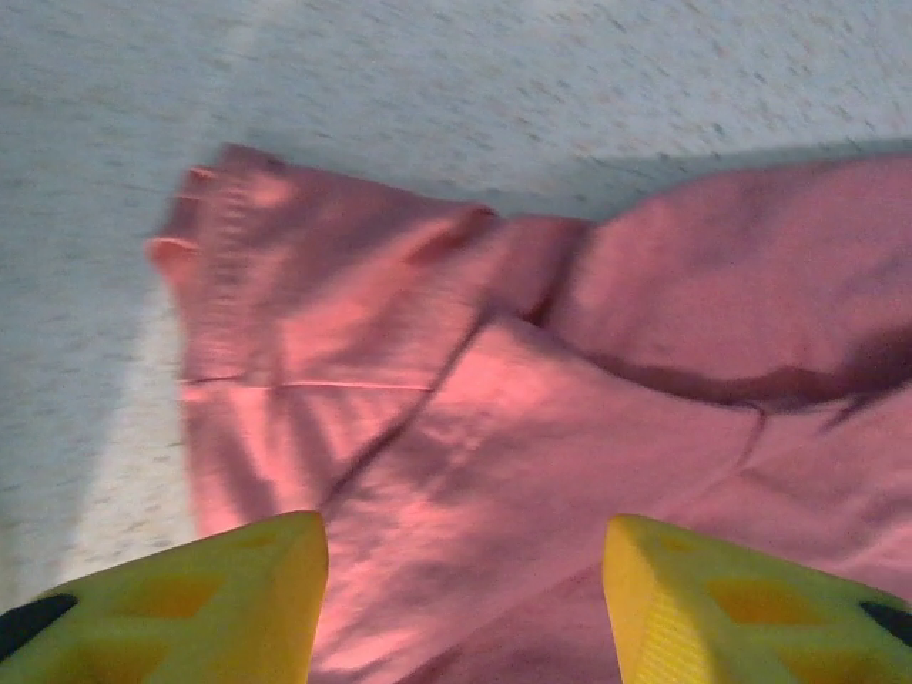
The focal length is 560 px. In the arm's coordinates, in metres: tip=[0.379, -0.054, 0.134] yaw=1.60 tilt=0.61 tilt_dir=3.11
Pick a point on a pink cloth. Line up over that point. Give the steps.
Pink cloth: at (470, 429)
Where the gripper would land: (453, 476)
Offset right in the picture: about 0.006 m
Offset up in the picture: about 0.017 m
Picture right, in the arm's axes = (cos(yaw), sin(yaw)) = (cos(1.60), sin(1.60)) = (-0.029, 1.000)
Picture up, in the arm's axes = (-sin(yaw), cos(yaw)) = (-1.000, -0.029)
Move = offset right * picture right + offset up * picture up = 0.006 * (-0.029, 1.000) + 0.017 * (-1.000, -0.029) = (-0.017, 0.006) m
Target = tip + move = (0.379, -0.054) + (-0.017, 0.006) = (0.362, -0.048) m
Length of the move = sqrt((-0.017)^2 + 0.006^2) = 0.018 m
Already lined up (within 0.02 m)? 0.018 < 0.02, so yes
